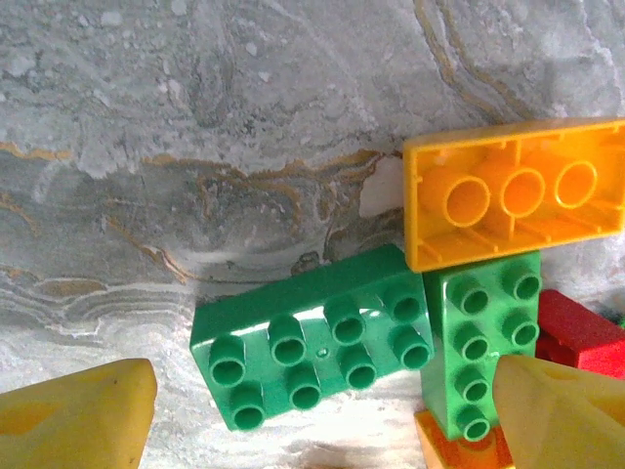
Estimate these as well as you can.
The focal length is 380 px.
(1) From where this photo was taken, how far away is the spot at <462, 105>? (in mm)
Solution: That's 109 millimeters.
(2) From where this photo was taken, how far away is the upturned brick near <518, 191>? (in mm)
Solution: That's 101 millimeters.
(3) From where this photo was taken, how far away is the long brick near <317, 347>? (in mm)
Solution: That's 104 millimeters.
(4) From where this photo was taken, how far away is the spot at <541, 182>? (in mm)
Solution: That's 98 millimeters.
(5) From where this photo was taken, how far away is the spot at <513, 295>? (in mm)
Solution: That's 107 millimeters.
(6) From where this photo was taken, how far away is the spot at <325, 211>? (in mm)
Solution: That's 112 millimeters.
